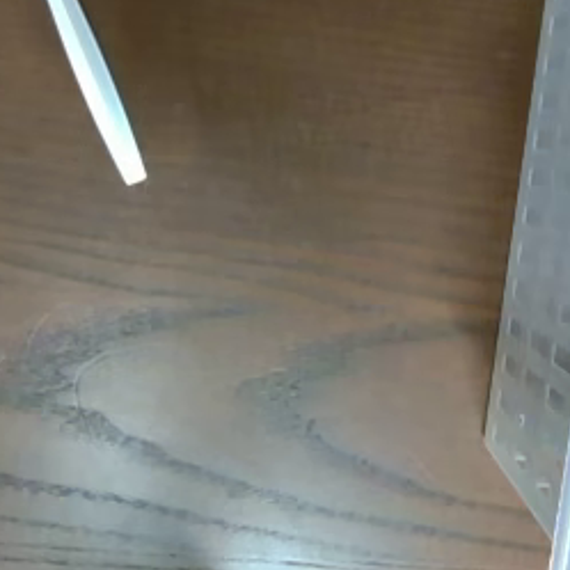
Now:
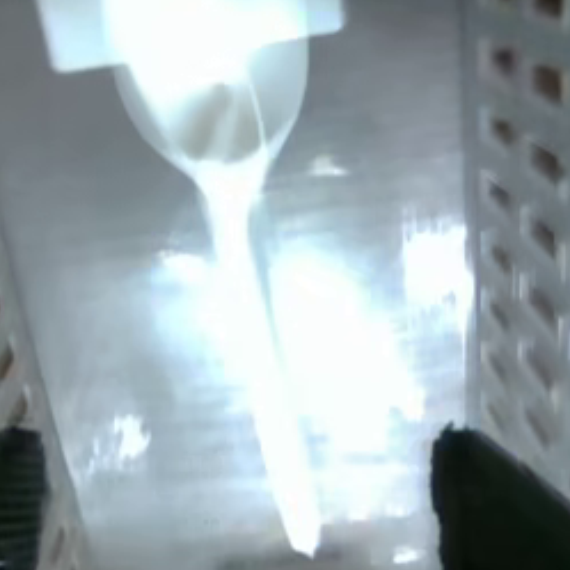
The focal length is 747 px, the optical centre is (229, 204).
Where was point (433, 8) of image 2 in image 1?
out of view
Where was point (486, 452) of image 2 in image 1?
on the gripper
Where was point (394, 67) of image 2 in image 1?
out of view
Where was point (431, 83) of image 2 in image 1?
out of view
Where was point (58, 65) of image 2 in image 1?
out of view
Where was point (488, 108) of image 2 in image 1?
out of view
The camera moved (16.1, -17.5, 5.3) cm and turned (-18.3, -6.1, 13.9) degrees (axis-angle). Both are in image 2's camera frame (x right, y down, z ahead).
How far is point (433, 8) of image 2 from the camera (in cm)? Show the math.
Match in image 1: out of view, so can't triangulate
Depth ≈ 14.7 cm
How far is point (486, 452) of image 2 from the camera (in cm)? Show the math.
Match in image 1: it moves with the camera, so can't triangulate
Depth ≈ 8.2 cm
